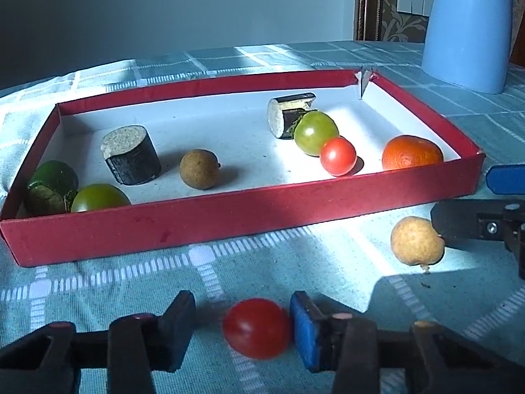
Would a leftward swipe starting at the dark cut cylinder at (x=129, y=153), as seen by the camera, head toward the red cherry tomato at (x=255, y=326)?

no

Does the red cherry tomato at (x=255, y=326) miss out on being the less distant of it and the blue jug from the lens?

no

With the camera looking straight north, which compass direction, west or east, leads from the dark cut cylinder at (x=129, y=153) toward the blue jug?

east

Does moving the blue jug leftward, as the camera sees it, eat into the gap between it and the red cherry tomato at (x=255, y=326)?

yes

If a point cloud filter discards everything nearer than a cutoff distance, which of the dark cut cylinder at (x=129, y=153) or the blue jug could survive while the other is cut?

the blue jug

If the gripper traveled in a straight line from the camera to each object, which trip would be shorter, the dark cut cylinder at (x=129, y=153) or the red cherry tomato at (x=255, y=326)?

the red cherry tomato

